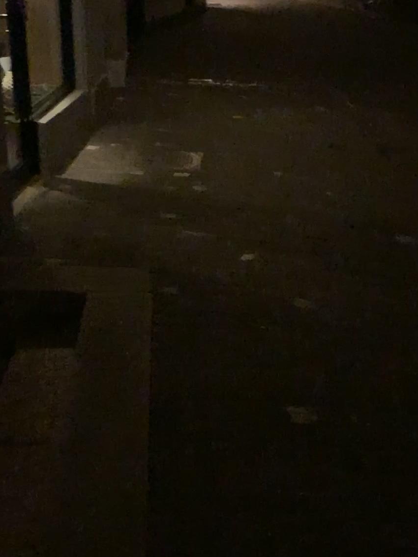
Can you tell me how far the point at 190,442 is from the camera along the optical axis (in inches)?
95.4

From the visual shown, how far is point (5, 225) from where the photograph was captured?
419 cm

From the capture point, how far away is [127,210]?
15.2 feet

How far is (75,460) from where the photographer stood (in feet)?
7.60

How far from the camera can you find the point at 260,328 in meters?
3.19

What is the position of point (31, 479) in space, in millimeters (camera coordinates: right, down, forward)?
(-553, 627, 2422)

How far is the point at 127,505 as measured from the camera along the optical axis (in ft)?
6.98

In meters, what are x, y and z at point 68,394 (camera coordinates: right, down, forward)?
(-0.51, 0.43, 2.85)

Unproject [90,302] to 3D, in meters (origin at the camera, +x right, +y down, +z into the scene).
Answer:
(-0.52, 0.11, 3.40)

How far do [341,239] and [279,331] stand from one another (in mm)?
1247

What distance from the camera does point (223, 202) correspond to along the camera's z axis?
485 centimetres

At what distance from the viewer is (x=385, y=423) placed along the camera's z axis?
2596mm

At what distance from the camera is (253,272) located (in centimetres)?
376
